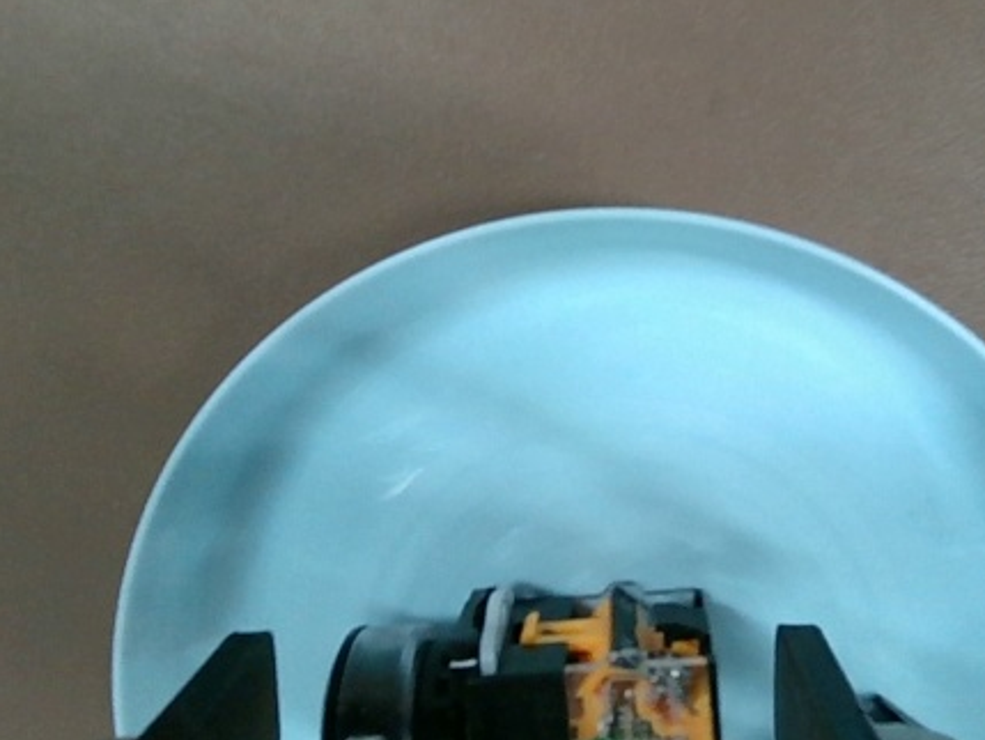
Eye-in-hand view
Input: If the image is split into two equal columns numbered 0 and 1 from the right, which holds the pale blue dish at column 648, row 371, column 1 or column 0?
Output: Column 0.
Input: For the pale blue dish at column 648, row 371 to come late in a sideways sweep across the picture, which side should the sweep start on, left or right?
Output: Left.
